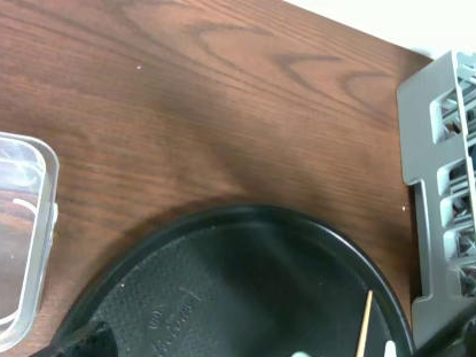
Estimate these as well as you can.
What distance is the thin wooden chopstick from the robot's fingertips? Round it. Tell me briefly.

35 centimetres.

